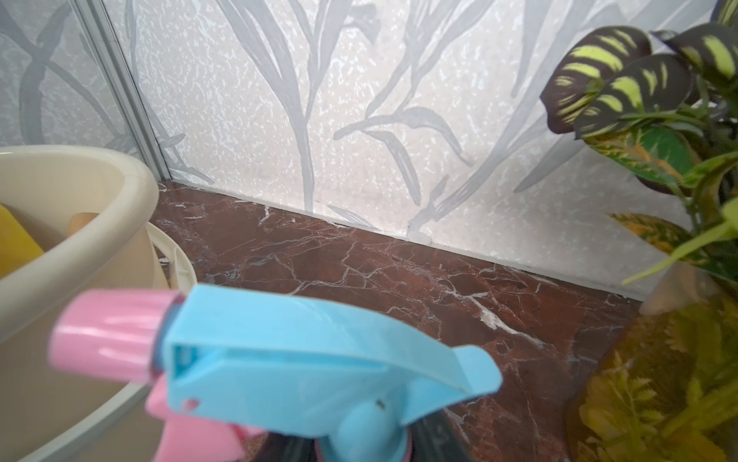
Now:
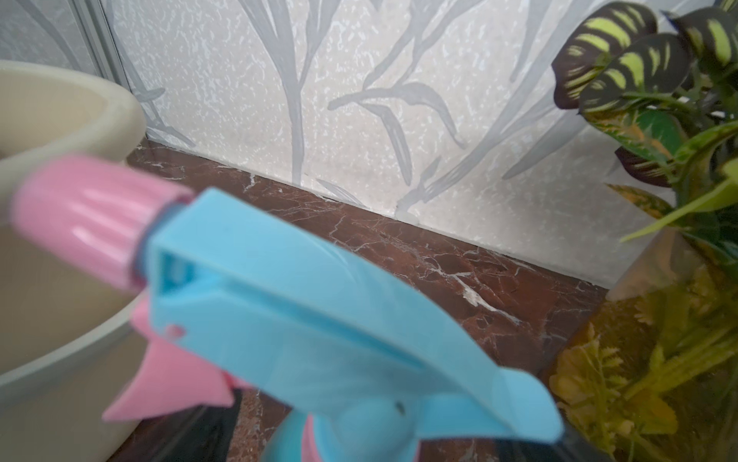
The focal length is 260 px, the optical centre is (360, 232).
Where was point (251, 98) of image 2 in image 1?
[262, 135]
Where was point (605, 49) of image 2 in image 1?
[596, 75]
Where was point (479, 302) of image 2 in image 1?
[498, 324]
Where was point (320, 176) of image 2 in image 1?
[331, 203]
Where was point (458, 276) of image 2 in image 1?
[474, 297]
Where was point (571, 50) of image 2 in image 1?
[559, 80]
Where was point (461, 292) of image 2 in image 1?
[478, 314]
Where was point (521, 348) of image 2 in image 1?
[545, 374]
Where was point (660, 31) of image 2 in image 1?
[654, 52]
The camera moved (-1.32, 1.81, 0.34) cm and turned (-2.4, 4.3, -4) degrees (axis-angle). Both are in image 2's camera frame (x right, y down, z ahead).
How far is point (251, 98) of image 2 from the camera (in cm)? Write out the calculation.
Same point in image 1: (262, 135)
Lens distortion: small, but non-square pixels can throw off triangulation
Depth: about 44.6 cm
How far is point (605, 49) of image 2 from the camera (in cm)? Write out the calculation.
Same point in image 1: (596, 75)
Lens distortion: small, but non-square pixels can throw off triangulation
Depth: about 14.7 cm
